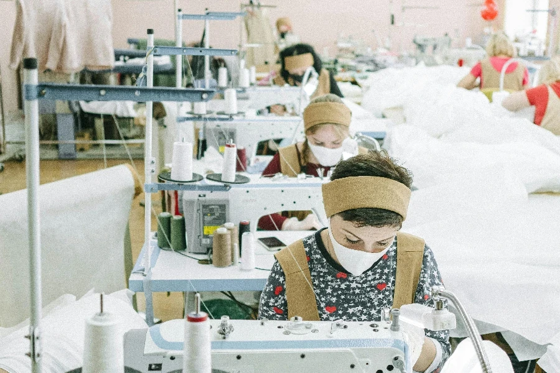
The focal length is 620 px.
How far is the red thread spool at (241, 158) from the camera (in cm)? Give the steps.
Opposite edges: (241, 147), (241, 171)
True size ≈ 13.4 cm
Size in pixels = 171 - 147 = 24 px
Distance from the camera = focal length × true size / size in pixels = 620 × 13.4 / 24 = 346.2 cm
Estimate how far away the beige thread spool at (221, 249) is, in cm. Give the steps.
Opposite edges: (221, 227), (221, 267)
True size ≈ 14.4 cm
Size in pixels = 267 - 227 = 40 px
Distance from the camera = focal length × true size / size in pixels = 620 × 14.4 / 40 = 223.2 cm
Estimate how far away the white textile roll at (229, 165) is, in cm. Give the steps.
Opposite edges: (231, 143), (227, 182)
True size ≈ 14.6 cm
Size in pixels = √((231 - 227)² + (182 - 143)²) = 39 px
Distance from the camera = focal length × true size / size in pixels = 620 × 14.6 / 39 = 232.1 cm
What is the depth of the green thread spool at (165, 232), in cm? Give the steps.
Opposite edges: (164, 212), (163, 248)
True size ≈ 14.1 cm
Size in pixels = √((164 - 163)² + (248 - 212)²) = 36 px
Distance from the camera = focal length × true size / size in pixels = 620 × 14.1 / 36 = 242.8 cm
